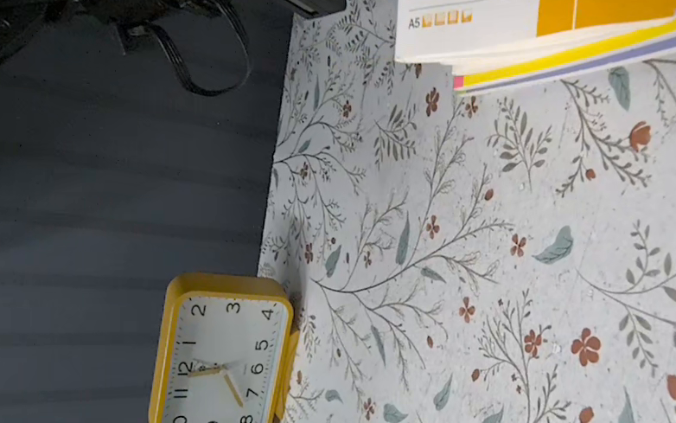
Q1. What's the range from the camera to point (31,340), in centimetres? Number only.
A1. 65.1

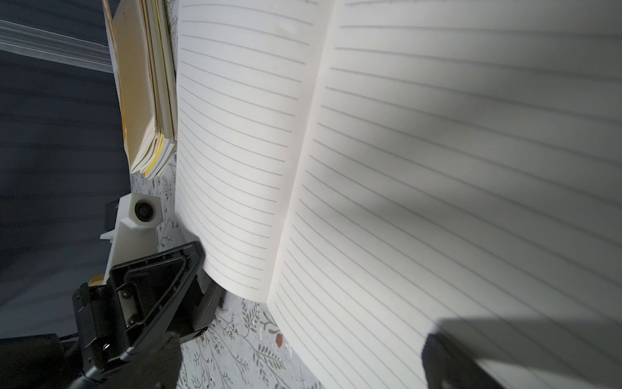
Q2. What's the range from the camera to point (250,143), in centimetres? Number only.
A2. 14.8

